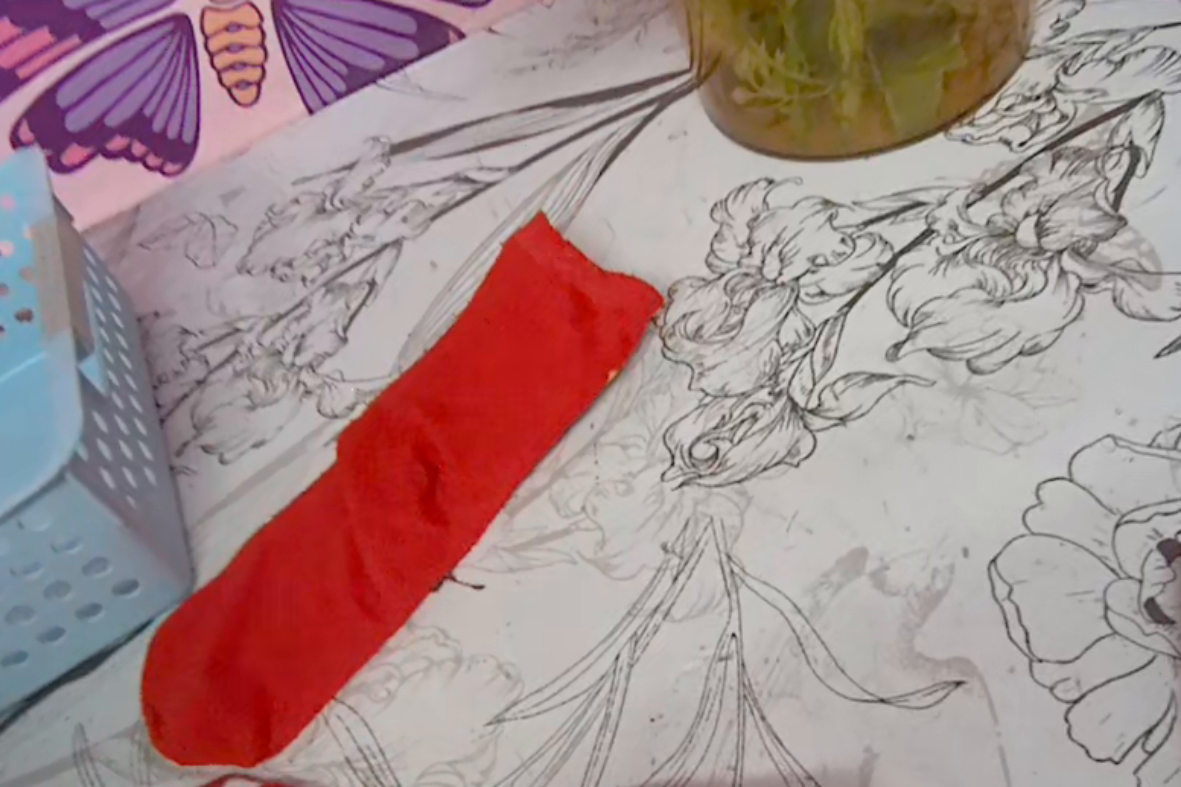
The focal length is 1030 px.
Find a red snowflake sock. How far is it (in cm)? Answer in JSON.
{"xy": [271, 638], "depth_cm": 35.7}
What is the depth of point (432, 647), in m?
0.341
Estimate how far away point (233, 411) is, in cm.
44.3
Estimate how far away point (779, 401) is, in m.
0.355
